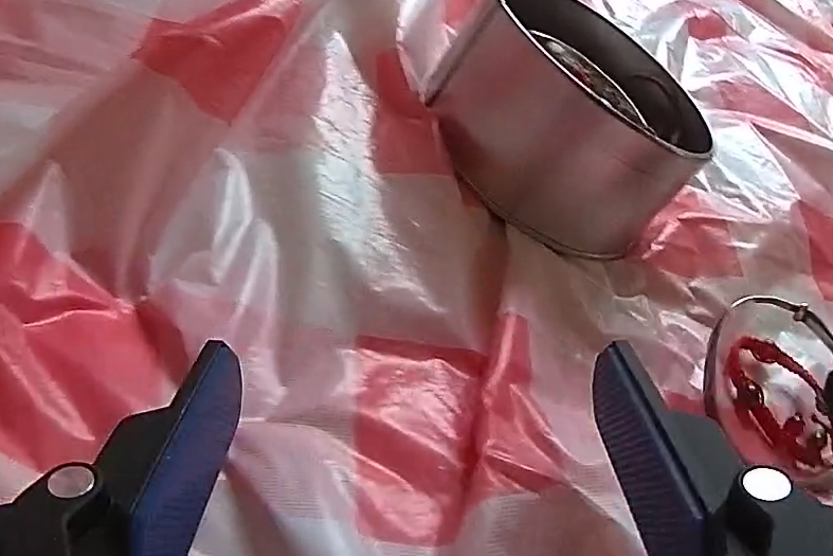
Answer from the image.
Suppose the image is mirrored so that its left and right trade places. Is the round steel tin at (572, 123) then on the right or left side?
Left.

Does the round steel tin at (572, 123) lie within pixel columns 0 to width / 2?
No.

